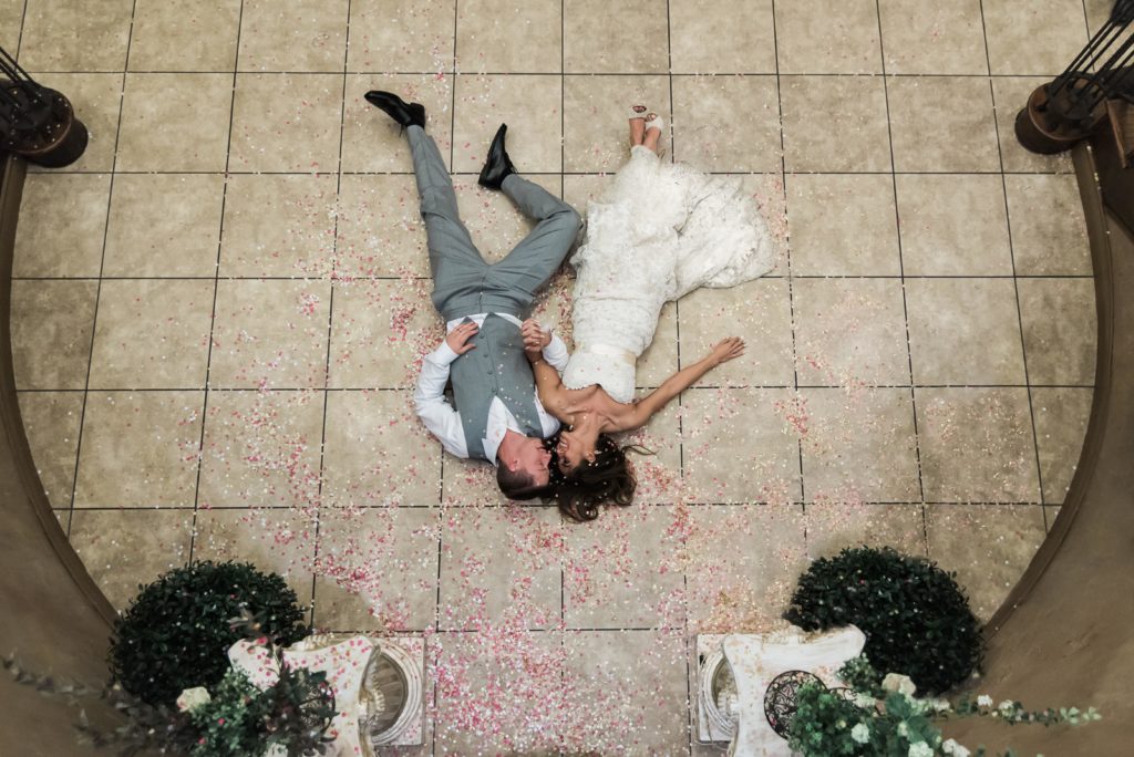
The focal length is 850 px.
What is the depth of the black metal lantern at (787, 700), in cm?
271.5
